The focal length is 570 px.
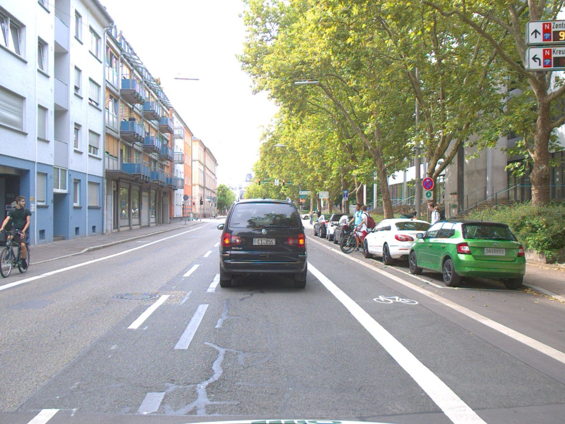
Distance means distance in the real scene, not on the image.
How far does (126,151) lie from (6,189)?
18.7 metres

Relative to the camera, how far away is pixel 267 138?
77.5 m

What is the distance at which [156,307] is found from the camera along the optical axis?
8864 mm

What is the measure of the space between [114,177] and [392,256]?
80.8ft

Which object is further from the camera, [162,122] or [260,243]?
[162,122]

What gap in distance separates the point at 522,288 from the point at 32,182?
62.6 ft

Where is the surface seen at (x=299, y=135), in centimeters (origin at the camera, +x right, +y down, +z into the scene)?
(177, -738, 5812)

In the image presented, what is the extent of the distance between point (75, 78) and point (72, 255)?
11.7 metres

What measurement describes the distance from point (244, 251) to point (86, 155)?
23.0 meters

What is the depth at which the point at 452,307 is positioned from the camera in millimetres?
9758

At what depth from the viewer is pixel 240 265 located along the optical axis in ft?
34.0

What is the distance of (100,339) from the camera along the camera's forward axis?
22.0 ft

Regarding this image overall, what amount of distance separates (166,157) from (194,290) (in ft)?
151

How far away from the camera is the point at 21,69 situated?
72.8 feet

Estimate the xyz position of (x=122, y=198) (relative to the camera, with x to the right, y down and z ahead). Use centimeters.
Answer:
(-1211, -101, 4272)

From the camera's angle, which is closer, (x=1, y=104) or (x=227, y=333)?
(x=227, y=333)

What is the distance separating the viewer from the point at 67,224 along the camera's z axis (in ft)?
92.6

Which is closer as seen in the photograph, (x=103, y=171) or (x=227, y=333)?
(x=227, y=333)

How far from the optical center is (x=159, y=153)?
50534 millimetres

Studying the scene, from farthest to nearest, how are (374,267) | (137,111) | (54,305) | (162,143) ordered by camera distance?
(162,143)
(137,111)
(374,267)
(54,305)

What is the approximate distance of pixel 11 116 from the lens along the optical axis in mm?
21553

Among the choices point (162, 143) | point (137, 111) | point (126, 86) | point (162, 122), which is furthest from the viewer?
point (162, 143)

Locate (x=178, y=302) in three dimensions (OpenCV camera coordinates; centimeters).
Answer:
(-174, 145, 948)
